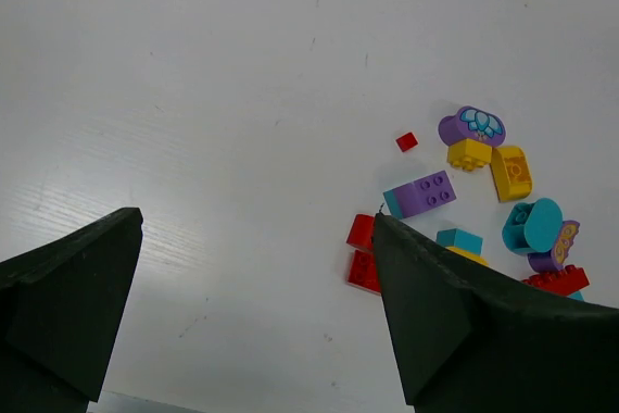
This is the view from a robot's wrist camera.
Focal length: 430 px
- Can you tell if the purple brick at (472, 123) is to the left of your hand?
= No
- In terms of horizontal position, is the gripper to the right of the small yellow cube at (468, 153)?
= No
